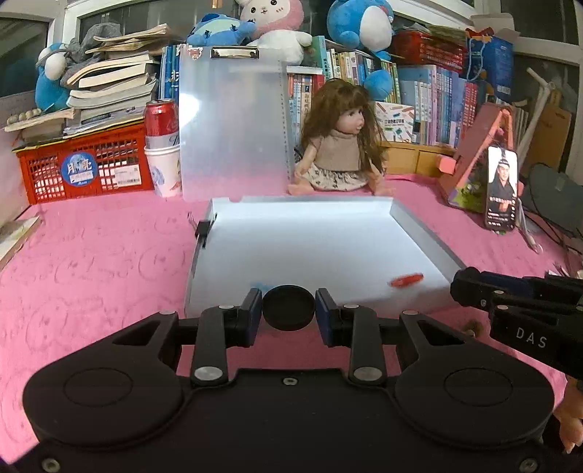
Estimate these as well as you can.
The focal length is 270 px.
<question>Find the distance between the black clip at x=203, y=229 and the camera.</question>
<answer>320 millimeters</answer>
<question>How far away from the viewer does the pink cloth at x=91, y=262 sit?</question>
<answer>296 millimeters</answer>
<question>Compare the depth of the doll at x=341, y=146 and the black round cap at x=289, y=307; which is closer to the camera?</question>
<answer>the black round cap</answer>
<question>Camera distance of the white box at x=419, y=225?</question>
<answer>374 millimeters</answer>
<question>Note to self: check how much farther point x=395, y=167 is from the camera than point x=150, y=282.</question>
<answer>373 millimeters</answer>
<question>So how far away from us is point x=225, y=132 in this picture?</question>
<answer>494 millimeters</answer>
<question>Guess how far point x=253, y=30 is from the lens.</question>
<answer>488 millimeters</answer>
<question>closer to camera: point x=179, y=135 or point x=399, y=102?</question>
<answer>point x=179, y=135</answer>
